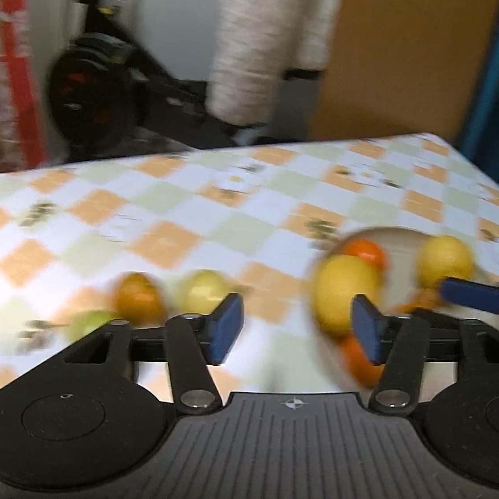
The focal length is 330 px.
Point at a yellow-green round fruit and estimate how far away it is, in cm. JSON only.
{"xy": [343, 278], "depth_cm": 23.6}
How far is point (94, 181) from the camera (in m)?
0.366
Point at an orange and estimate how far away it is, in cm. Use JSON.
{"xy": [373, 250], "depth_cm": 28.6}
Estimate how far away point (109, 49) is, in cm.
86.9
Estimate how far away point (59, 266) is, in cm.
26.0
